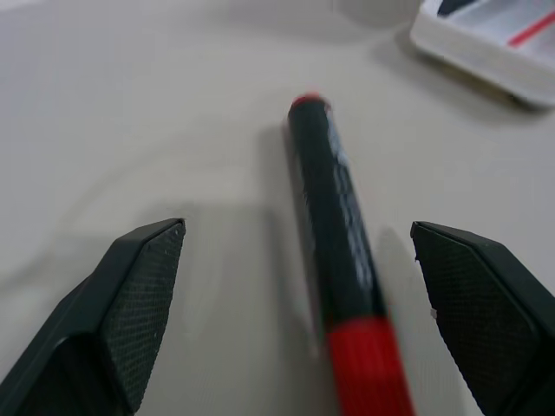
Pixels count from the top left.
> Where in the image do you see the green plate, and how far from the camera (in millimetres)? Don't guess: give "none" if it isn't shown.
none
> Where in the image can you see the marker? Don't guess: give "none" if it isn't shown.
335,250
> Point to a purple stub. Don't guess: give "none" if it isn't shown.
none
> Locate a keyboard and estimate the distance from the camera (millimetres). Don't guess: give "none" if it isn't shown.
none
